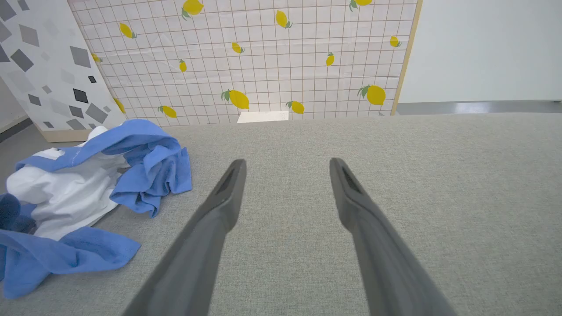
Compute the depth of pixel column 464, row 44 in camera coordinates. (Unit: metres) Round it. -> 0.92 metres.
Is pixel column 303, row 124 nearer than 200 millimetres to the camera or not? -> Nope.
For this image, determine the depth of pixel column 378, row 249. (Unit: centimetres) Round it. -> 6 centimetres.
